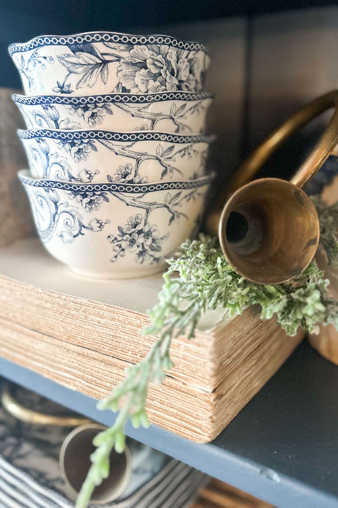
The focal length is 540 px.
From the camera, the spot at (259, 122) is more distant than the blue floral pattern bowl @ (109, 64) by 151 mm.
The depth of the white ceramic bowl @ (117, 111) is 394 mm.
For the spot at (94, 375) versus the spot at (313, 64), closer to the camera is the spot at (94, 375).
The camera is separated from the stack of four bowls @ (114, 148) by 399 mm.
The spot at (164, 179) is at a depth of 423 mm.
